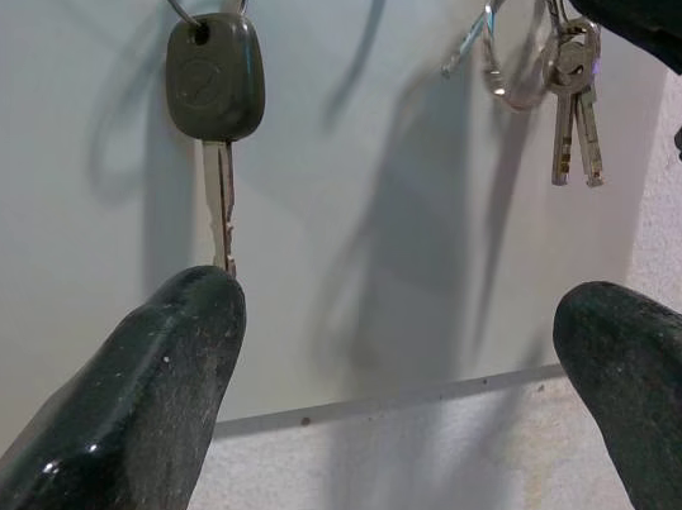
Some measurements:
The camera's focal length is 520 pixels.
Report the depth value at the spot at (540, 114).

It's roughly 0.187 metres from the lens.

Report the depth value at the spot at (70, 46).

It's roughly 0.138 metres from the lens.

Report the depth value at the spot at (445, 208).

It's roughly 0.186 metres from the lens.

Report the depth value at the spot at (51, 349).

It's roughly 0.159 metres from the lens.

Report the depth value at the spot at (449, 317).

It's roughly 0.202 metres from the lens.

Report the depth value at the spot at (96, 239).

It's roughly 0.154 metres from the lens.

